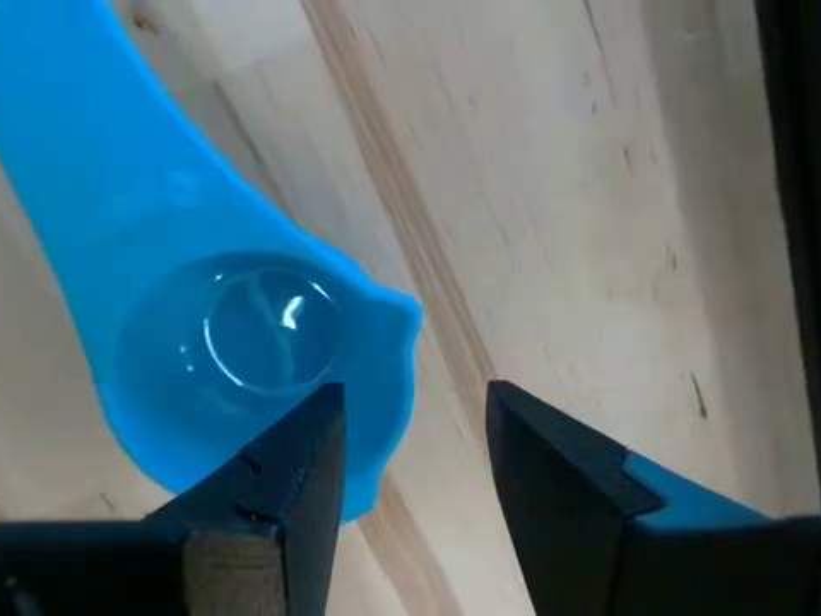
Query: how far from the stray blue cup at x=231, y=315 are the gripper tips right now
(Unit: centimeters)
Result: It measures 6 cm.
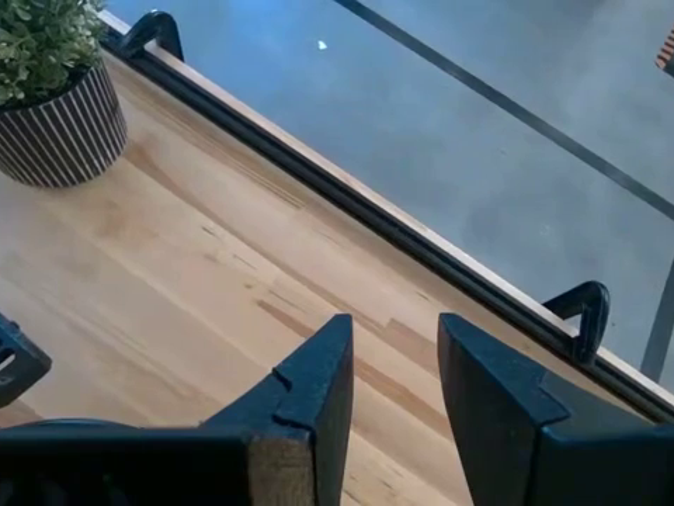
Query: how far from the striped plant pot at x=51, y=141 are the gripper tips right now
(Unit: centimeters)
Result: It measures 41 cm.
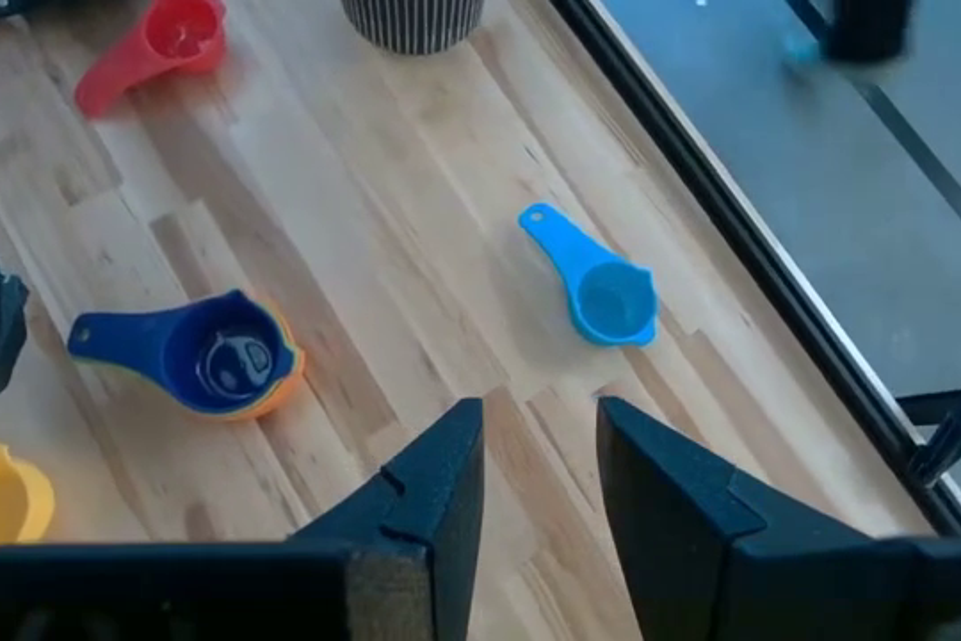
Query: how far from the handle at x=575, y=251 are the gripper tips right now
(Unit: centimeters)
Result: It measures 35 cm.
